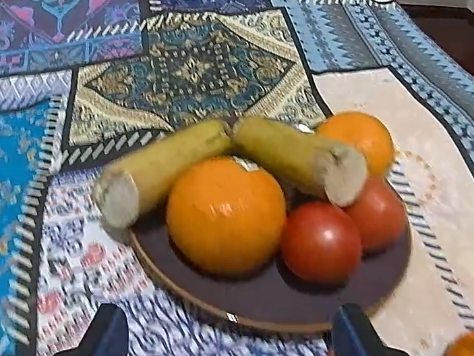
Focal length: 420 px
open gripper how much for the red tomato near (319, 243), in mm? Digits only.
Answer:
46
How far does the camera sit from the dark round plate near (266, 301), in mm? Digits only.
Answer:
228
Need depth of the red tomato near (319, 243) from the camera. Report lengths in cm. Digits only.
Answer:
22.0
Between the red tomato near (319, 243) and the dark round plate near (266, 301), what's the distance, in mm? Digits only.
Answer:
44
